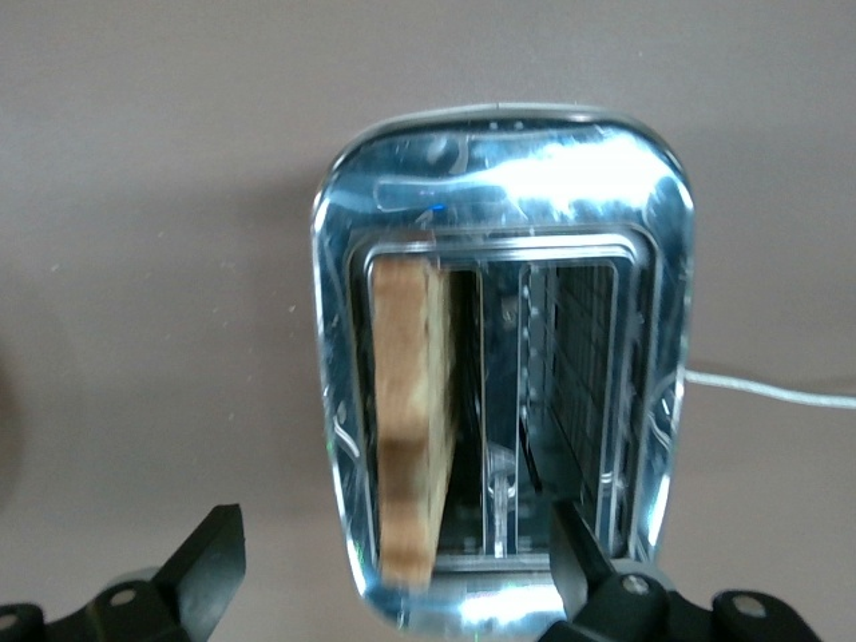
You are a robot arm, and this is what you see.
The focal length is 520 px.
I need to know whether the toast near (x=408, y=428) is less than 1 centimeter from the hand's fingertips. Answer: no
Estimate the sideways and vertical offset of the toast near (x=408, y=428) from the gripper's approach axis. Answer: 0.3 cm to the right / 2.2 cm up
